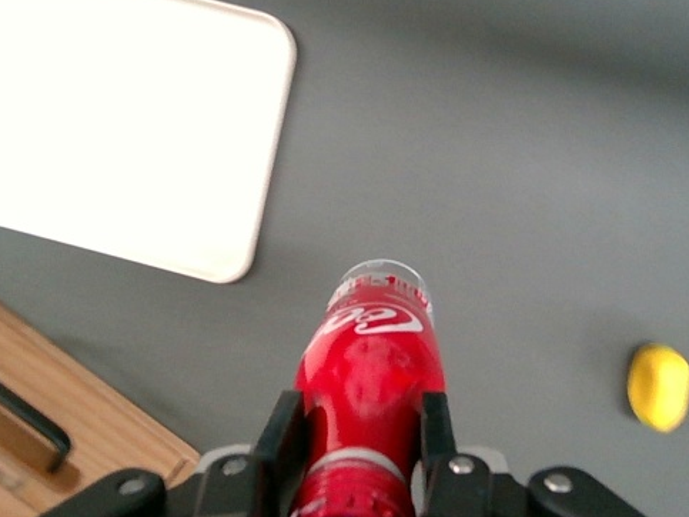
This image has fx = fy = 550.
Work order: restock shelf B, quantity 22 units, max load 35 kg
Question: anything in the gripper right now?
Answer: a red bottle

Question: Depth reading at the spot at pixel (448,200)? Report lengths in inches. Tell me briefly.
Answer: Somewhere near 21.1 in.

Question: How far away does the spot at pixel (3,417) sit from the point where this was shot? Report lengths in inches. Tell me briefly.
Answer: Around 19.9 in.

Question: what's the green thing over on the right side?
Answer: The thing on the right is yellow, not green.

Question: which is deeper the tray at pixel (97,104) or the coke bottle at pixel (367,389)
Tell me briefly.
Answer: The tray.

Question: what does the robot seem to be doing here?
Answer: picking up or moving a bottle

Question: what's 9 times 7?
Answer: 63

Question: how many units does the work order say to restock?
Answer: 22 units

